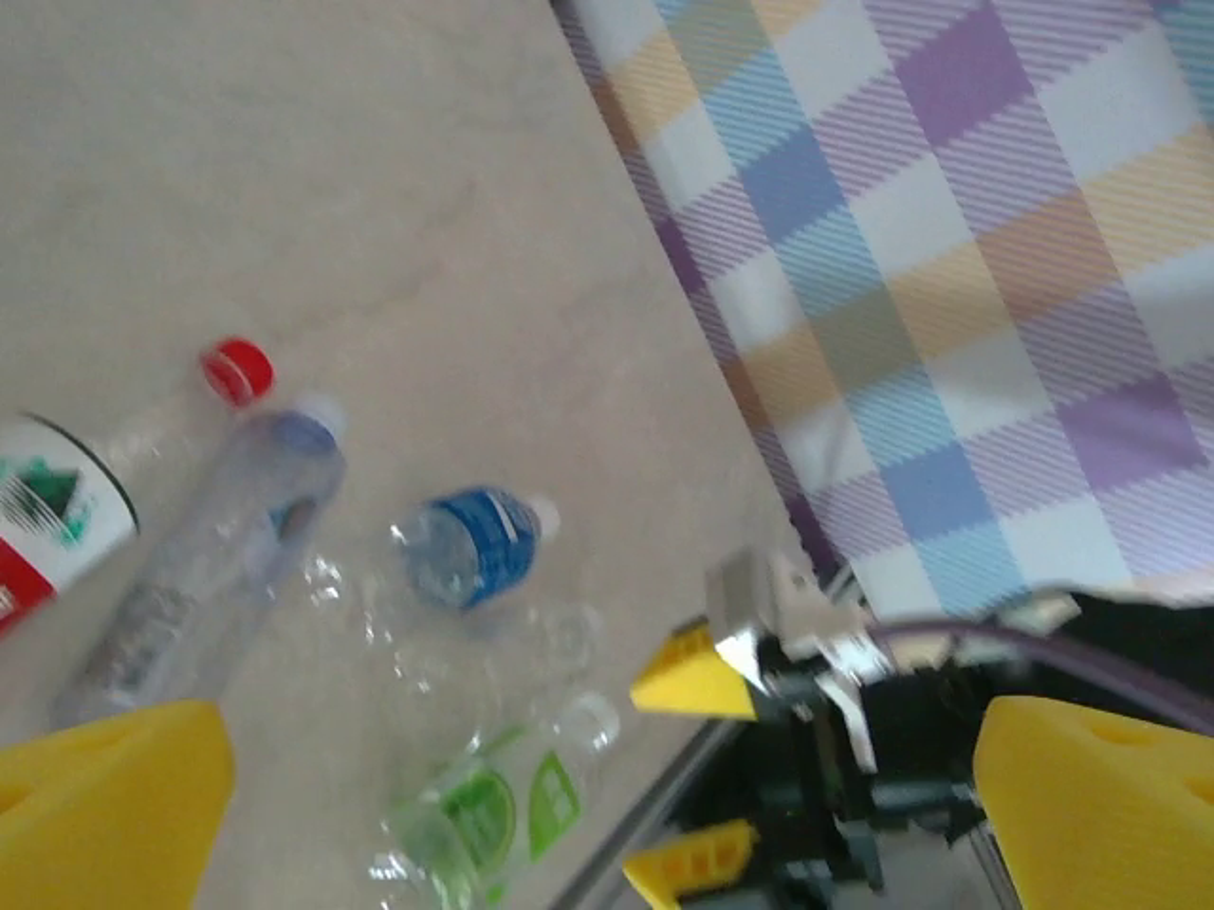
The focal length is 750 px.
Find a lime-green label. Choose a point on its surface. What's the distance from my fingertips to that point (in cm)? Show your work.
Where the fingertips would meet: at (602, 739), depth ≈ 9.3 cm
Lime-green label: at (554, 806), depth ≈ 38.5 cm
Forward = object depth - fingertip depth = 38.5 - 9.3 = 29.2 cm
Right of the fingertips ≈ -2.2 cm
Down from the fingertips ≈ 14.6 cm
Total distance = √(forward² + right² + down²) = √(29.2² + (-2.2)² + 14.6²) = 32.7 cm
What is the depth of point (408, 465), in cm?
45.6
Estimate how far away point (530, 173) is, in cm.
64.9
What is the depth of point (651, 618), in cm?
56.9
